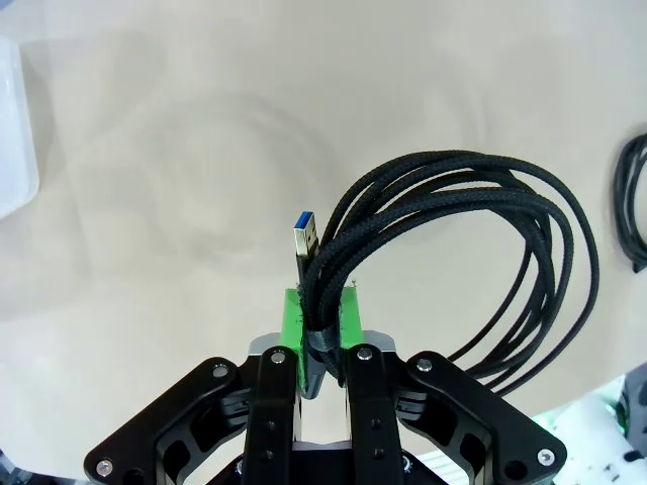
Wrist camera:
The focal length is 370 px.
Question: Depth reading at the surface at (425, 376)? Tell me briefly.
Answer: The camera is separated from the surface at (425, 376) by 102mm.

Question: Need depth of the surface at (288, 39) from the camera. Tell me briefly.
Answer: From the lens, the surface at (288, 39) is about 245mm away.

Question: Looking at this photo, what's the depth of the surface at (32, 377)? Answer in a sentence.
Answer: In this image, the depth of the surface at (32, 377) is roughly 321mm.

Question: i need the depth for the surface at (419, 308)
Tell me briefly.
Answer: The camera depth at the surface at (419, 308) is 307mm.

